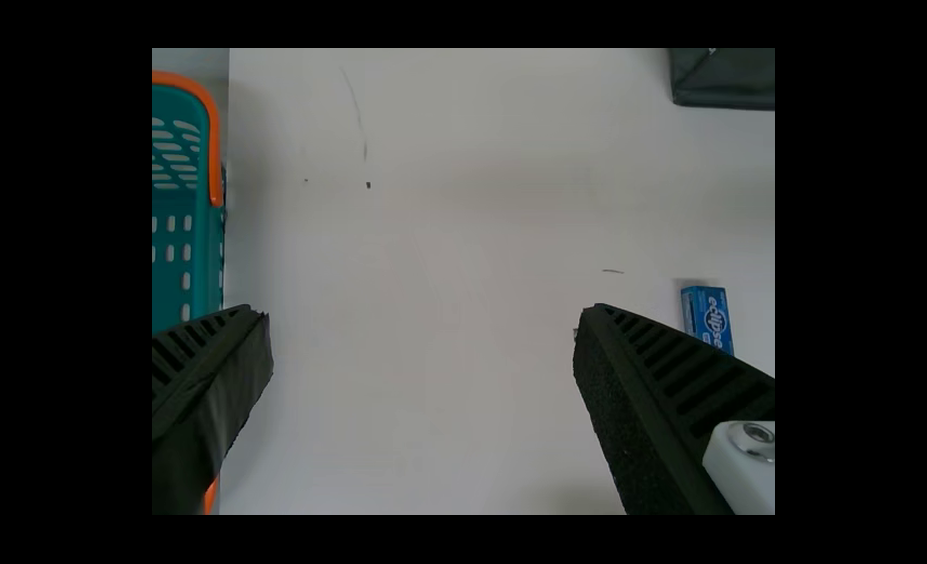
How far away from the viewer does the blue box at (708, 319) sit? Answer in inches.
16.5

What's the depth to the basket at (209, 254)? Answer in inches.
12.3

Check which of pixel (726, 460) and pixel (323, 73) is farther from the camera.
pixel (323, 73)

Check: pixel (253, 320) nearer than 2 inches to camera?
nope

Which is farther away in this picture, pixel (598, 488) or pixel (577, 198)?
pixel (577, 198)

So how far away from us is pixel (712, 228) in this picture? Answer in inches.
18.3

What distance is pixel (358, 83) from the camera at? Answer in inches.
16.6

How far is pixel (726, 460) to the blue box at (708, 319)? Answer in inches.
16.1

